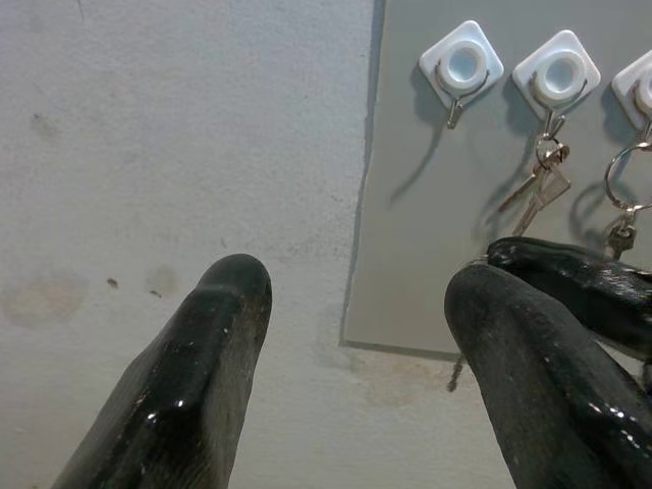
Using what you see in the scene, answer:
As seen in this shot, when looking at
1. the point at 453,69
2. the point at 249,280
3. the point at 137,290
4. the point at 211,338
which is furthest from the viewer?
the point at 137,290

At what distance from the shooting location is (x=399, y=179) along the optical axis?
0.953 ft

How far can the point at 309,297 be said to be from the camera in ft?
1.05

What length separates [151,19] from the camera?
278mm

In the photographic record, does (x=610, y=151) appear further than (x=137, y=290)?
No

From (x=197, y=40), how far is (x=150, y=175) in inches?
3.95

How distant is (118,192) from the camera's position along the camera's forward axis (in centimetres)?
30.9

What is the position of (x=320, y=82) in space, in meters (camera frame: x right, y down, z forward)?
(-0.006, -0.109, 0.279)

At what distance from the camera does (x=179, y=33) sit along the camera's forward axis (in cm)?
27.9

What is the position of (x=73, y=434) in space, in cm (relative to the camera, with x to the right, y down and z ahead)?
(-22.9, 17.1, 37.2)

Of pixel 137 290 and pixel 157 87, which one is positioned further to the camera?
pixel 137 290

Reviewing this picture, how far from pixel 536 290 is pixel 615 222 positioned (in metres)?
0.26

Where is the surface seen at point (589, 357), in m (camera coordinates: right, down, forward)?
(0.039, 0.017, 0.062)

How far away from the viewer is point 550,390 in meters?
0.06

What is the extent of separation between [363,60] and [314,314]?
0.609 ft

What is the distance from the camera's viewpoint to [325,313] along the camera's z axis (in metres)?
0.32

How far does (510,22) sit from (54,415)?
473 mm

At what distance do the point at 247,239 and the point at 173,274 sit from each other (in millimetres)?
66

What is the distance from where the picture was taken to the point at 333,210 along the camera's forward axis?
30.1 centimetres

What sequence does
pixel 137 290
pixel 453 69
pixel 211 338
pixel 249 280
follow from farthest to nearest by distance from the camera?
pixel 137 290
pixel 453 69
pixel 249 280
pixel 211 338

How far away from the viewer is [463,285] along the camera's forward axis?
96mm

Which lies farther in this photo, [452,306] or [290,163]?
[290,163]

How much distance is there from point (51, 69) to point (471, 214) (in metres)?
0.31
